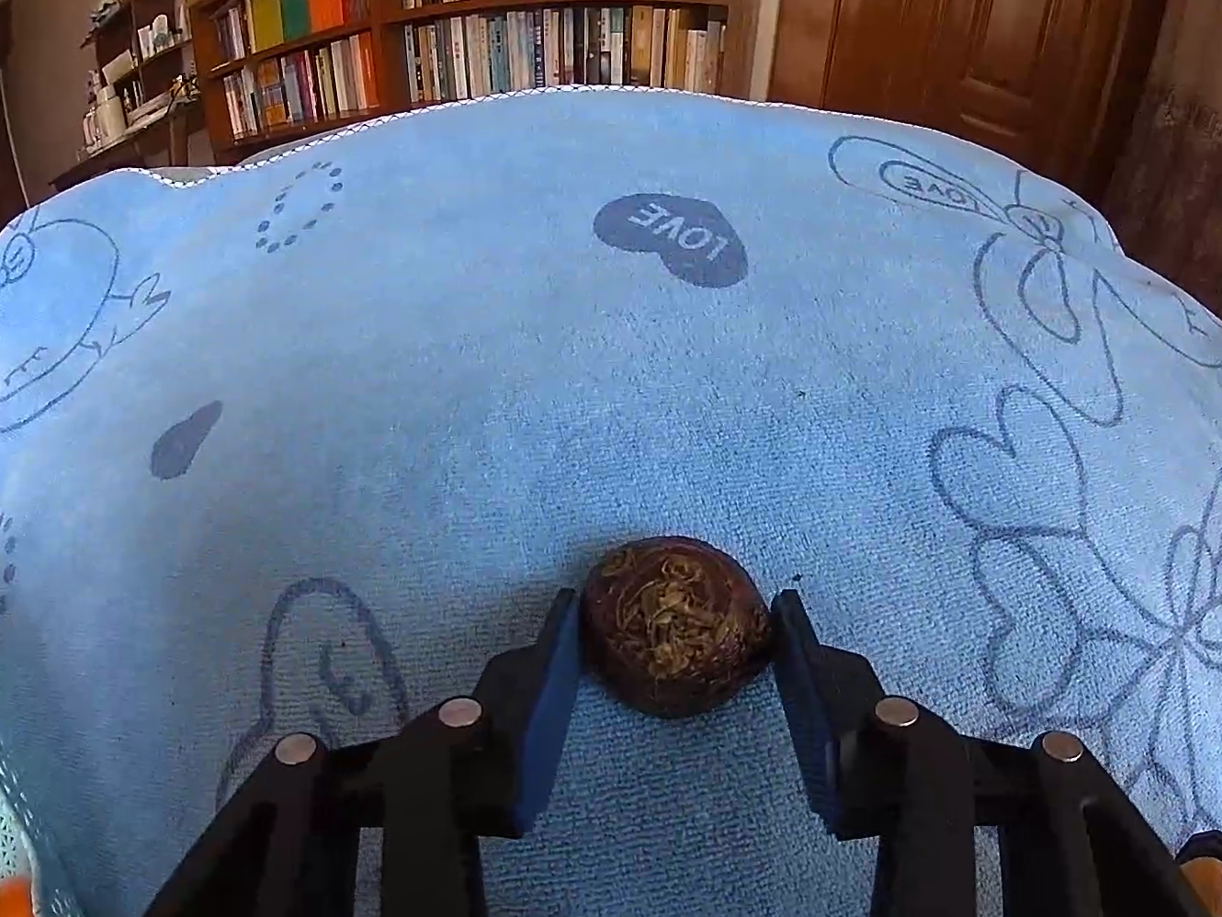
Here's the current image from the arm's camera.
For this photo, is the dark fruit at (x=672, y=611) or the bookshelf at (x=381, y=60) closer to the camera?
the dark fruit
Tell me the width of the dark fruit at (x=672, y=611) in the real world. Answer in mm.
roughly 39mm
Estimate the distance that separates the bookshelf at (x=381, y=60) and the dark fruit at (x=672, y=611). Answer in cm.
roughly 147.9cm
